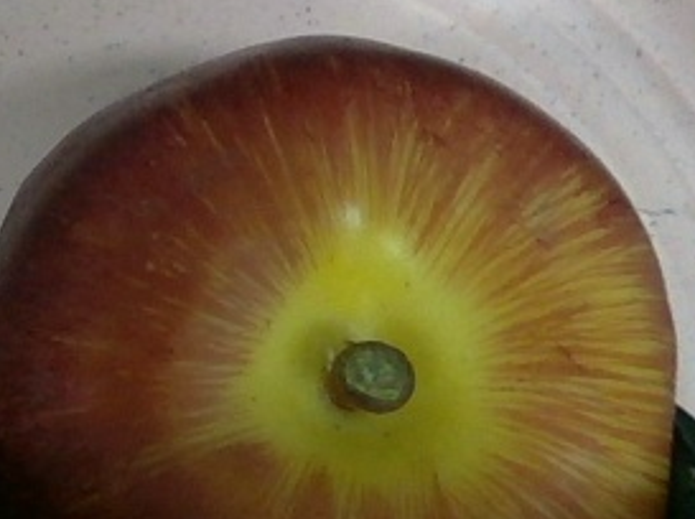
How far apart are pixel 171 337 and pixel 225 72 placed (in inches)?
1.04

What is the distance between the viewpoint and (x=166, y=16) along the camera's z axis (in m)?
0.158

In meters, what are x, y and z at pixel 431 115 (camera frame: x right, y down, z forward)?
(0.007, -0.013, 0.093)

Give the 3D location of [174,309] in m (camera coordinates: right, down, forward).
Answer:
(-0.015, 0.004, 0.085)

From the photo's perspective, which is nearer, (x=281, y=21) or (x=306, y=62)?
(x=306, y=62)

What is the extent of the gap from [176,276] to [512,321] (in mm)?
29

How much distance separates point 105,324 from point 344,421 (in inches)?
0.86

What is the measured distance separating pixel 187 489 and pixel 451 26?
0.111 m

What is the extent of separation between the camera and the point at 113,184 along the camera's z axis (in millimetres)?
89

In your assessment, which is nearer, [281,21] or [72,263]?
[72,263]

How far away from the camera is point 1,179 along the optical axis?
14.8 cm

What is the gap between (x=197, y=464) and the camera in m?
0.083

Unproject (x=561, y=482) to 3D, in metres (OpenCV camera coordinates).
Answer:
(0.018, 0.019, 0.089)

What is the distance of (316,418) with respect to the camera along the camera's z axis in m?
0.086

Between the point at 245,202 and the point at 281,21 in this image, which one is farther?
the point at 281,21

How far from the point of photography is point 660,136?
0.176 m

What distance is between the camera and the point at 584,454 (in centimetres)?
9.0

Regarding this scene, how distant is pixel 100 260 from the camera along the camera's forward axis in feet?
0.283

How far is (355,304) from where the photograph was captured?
8.8 centimetres

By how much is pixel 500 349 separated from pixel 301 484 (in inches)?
0.82

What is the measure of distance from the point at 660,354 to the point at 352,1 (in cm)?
9.3
